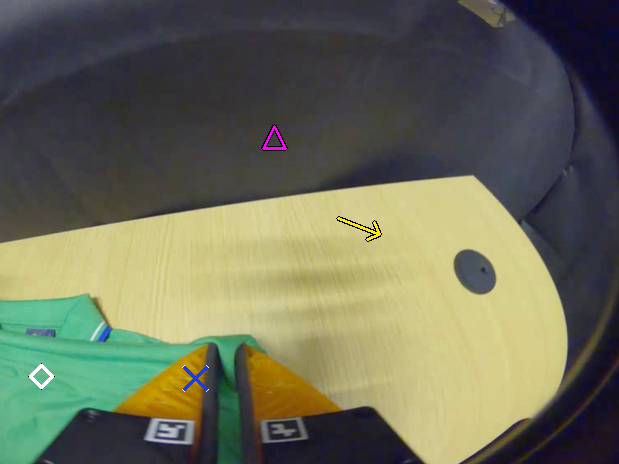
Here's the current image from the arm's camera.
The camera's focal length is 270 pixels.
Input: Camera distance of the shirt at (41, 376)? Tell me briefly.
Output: The camera is 0.092 meters from the shirt at (41, 376).
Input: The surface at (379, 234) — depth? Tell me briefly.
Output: The depth is 0.252 meters.
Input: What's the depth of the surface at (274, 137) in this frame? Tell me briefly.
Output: It's roughly 0.220 meters from the lens.
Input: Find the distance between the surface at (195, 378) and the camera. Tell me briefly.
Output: About 0.093 meters.
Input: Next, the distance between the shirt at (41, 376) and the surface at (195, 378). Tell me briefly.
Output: approx 0.157 meters
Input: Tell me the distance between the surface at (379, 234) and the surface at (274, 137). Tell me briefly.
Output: 0.138 meters or so.
